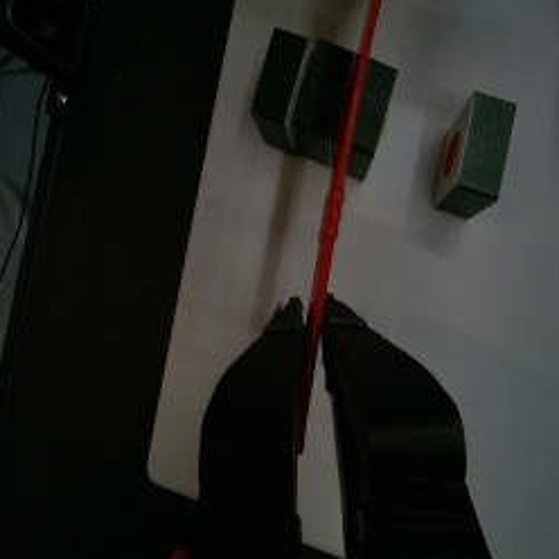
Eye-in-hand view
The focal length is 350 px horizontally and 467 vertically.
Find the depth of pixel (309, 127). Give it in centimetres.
17.4 centimetres.
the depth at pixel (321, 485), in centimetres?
19.9 centimetres.
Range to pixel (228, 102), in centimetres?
21.9 centimetres.
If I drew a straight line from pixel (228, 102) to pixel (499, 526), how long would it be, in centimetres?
23.9 centimetres.
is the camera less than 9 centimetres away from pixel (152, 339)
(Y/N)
N.
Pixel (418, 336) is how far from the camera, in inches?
7.8 inches.
